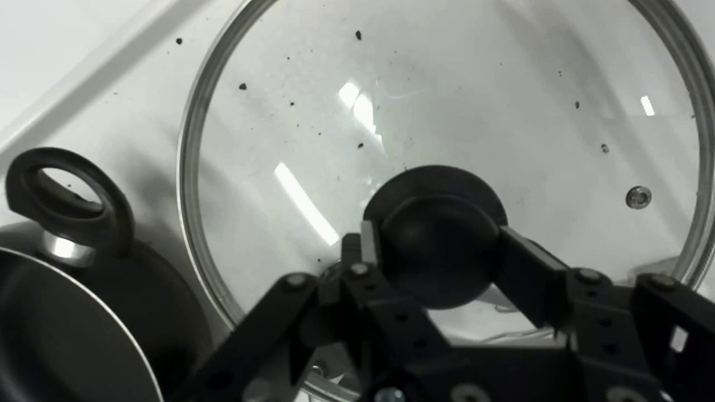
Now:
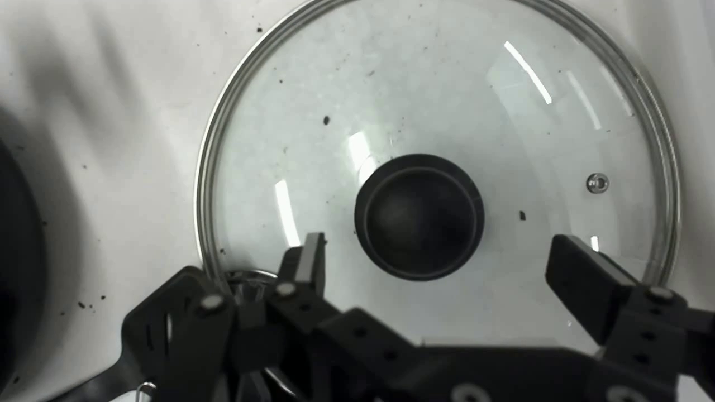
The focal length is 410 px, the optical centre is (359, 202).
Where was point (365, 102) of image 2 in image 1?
[380, 128]
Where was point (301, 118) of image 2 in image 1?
[341, 153]
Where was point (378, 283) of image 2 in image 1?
hidden
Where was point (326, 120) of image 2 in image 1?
[360, 146]
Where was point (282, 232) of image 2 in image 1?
hidden
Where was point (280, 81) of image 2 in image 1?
[319, 134]
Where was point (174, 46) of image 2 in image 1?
[235, 135]
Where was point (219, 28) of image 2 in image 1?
[263, 112]
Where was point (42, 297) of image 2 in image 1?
[202, 338]
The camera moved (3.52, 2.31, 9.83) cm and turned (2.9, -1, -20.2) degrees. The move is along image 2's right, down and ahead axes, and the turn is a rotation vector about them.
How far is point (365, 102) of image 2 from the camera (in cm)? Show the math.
Same point in image 1: (380, 128)
Lens distortion: small
Corrected for the turn = (380, 128) rotated by (-2.9, 1, 20.2) degrees = (407, 162)
Parallax in y = 162 − 102 = 60 px
Pixels from centre = 162 − 202 = -40 px
Depth = (focal length × move down − pixels from centre × move ahead) / parallax = (410 × 2.31 − (-40) × 9.83) / 60 = (947.1 − (-393.2)) / 60 = 1340.3 / 60 = 22.3 cm
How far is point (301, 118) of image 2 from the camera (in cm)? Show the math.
Same point in image 1: (341, 153)
Lens distortion: small
Corrected for the turn = (341, 153) rotated by (-2.9, 1, 20.2) degrees = (362, 172)
Parallax in x = 362 − 301 = 61 px
Pixels from centre = 362 − 359 = 3 px
Depth = (focal length × move right − pixels from centre × move ahead) / parallax = (410 × 3.52 − 3 × 9.83) / 61 = (1443.2 − 29.49) / 61 = 1413.71 / 61 = 23.2 cm
